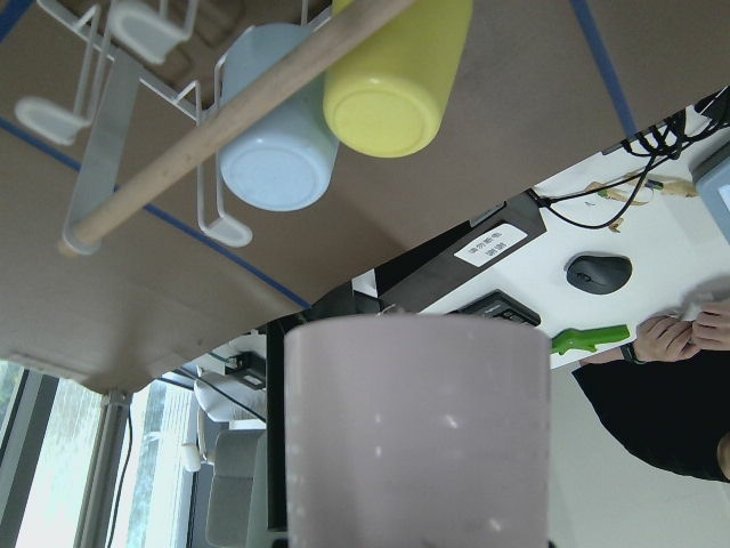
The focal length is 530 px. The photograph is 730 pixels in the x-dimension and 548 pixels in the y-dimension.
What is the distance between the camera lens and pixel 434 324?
4.14 inches

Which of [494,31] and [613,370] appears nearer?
[494,31]

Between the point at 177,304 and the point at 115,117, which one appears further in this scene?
the point at 177,304

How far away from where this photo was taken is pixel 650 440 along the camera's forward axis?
1.120 m

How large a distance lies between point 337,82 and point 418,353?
17.3cm

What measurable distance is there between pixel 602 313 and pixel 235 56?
2.818 feet

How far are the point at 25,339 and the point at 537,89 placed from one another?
669 mm

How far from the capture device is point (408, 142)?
10.31 inches

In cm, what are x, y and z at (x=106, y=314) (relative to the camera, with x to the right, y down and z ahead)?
(-31.7, 5.2, 64.4)

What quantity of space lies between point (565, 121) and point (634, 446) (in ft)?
3.163

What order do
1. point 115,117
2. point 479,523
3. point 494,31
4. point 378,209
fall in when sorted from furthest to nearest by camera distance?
1. point 378,209
2. point 494,31
3. point 115,117
4. point 479,523

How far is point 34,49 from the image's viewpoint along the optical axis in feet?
1.201

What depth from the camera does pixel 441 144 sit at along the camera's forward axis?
0.470 meters

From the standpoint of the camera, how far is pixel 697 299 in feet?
3.117

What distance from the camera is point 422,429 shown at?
0.100m

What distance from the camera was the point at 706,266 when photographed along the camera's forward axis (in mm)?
862

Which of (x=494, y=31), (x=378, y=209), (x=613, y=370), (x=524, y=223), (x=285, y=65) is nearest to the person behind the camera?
(x=285, y=65)

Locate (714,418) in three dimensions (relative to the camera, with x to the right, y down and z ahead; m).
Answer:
(0.686, 0.288, 1.034)

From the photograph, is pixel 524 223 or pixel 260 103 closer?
pixel 260 103

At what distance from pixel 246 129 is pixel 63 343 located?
1.885 ft

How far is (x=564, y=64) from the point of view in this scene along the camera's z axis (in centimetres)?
41.4

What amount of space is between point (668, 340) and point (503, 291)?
355 mm

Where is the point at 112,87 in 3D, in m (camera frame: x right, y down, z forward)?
(-0.168, -0.122, 0.348)
